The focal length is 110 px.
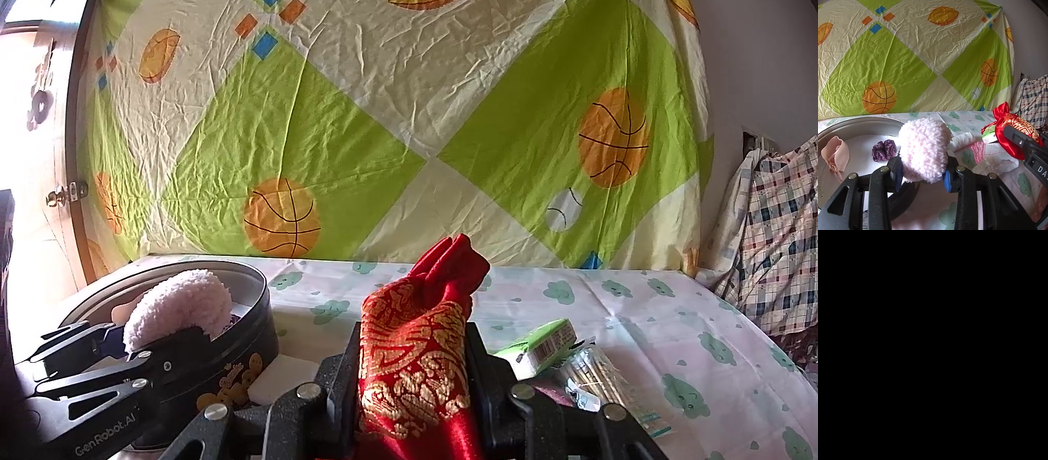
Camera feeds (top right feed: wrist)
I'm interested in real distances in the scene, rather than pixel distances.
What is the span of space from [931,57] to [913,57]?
73 mm

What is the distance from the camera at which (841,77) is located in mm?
298

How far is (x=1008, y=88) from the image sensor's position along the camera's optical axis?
519 mm

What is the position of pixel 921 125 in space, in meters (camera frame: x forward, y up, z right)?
(0.112, -0.011, -0.012)

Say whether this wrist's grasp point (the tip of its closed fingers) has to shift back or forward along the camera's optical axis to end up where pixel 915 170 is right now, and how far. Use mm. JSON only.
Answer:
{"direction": "back", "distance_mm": 50}

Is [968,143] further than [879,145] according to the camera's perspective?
Yes

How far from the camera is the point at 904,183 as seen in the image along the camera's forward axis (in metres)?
0.102

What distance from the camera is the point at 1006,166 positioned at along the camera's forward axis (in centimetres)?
17.5

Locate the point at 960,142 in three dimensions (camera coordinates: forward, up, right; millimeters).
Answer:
(253, -67, 69)

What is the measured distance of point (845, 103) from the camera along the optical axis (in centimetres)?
35.1

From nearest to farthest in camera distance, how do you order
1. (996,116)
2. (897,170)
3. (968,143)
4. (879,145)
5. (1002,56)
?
(897,170), (996,116), (879,145), (968,143), (1002,56)

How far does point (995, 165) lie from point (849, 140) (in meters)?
0.383

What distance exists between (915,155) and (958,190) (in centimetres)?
4.5

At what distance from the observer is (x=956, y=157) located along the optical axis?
0.774 ft

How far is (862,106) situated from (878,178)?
1.400 feet

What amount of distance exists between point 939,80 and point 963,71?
0.428 ft

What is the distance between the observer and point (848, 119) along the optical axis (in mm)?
377

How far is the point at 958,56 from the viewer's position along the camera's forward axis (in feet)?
1.348

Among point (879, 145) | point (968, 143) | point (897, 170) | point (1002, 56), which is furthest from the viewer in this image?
point (1002, 56)

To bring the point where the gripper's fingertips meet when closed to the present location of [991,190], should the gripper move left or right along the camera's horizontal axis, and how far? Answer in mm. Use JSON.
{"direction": "right", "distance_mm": 53}

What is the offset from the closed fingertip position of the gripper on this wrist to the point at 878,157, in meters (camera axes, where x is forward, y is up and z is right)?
(0.059, -0.045, -0.097)

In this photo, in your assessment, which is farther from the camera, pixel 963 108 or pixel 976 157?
pixel 963 108

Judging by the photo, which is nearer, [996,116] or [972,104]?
[996,116]

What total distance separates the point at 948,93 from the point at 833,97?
0.531m

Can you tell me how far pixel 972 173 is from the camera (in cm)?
7.1

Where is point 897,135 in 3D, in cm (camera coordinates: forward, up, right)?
(27.3, -5.4, -9.4)

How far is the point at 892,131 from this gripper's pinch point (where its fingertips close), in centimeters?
17.7
